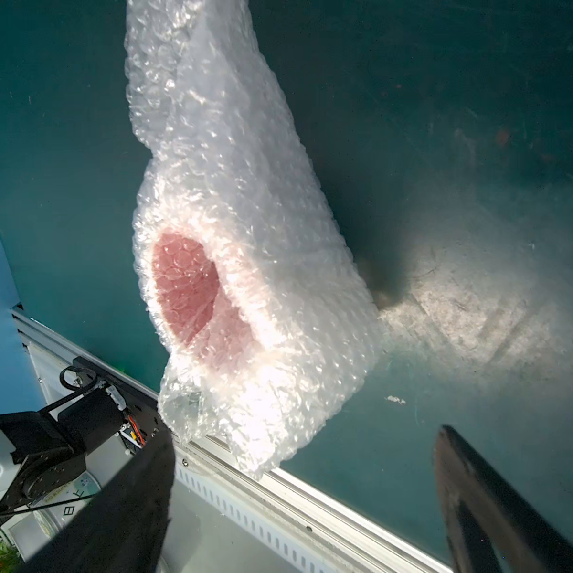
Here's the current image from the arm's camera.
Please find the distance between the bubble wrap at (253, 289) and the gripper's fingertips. 62mm.
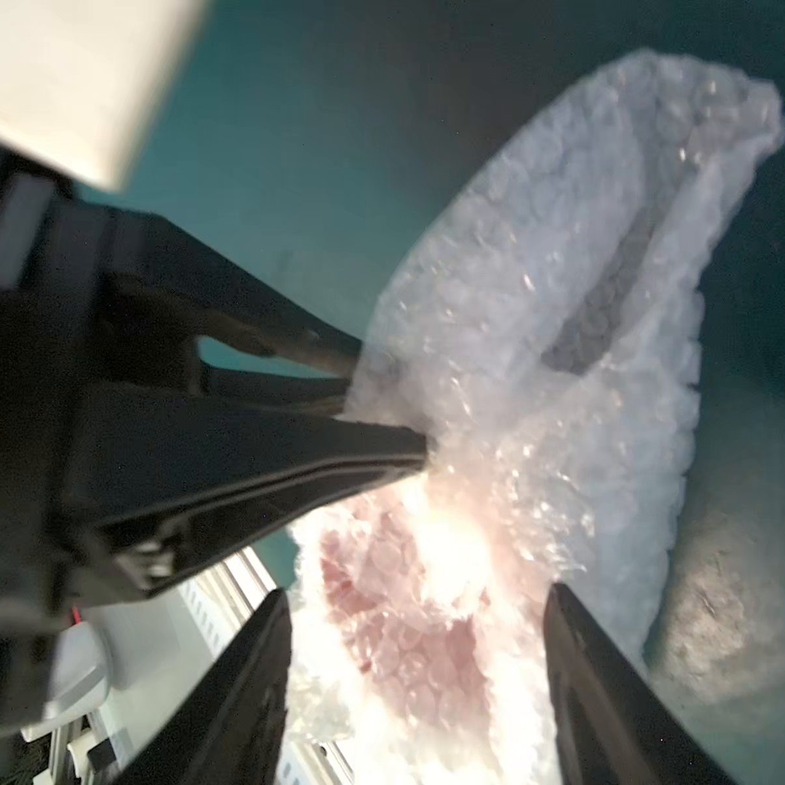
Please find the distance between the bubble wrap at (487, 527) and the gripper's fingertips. 35mm.
